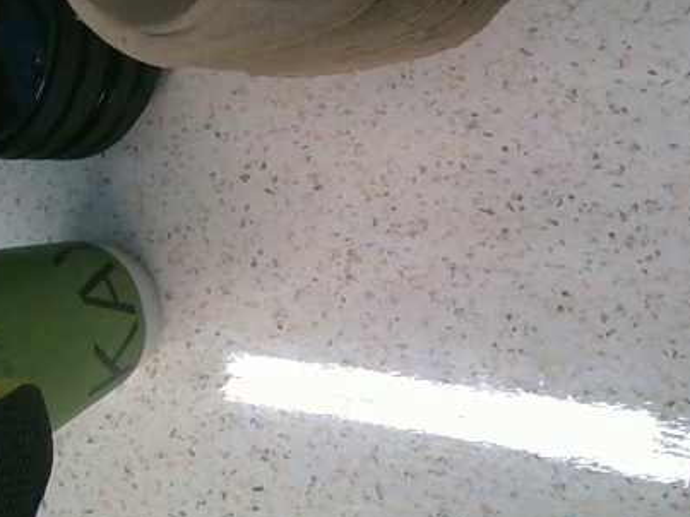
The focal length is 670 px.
side shift to align with the cup located at (60, 315)	4.2 inches to the left.
the cup located at (60, 315) depth along approach from fingertips	4.6 inches.
